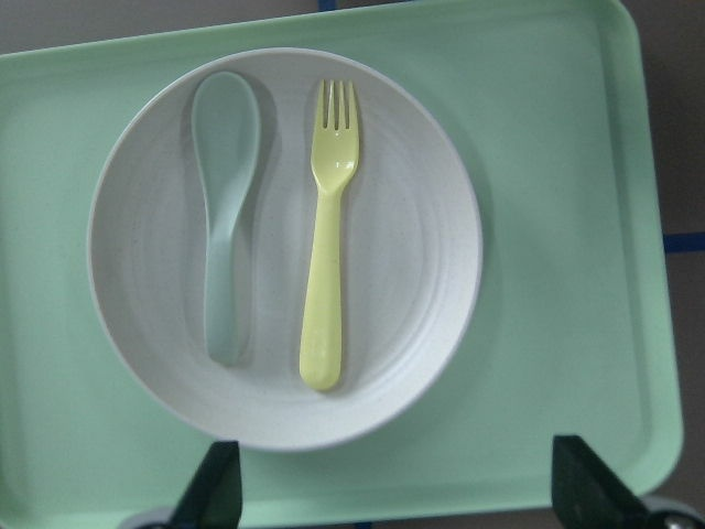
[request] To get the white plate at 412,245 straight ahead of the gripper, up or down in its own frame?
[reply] The gripper should go up.
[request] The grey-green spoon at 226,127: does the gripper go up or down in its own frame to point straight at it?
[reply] Go up.
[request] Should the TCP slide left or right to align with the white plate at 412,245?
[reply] My answer: right.
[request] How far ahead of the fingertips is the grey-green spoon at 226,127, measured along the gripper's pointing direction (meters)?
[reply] Estimated 0.124 meters.
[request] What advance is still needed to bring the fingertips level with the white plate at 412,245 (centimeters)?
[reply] Looks like 11.9 centimeters.
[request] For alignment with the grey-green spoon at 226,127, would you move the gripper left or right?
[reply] I'm going with left.
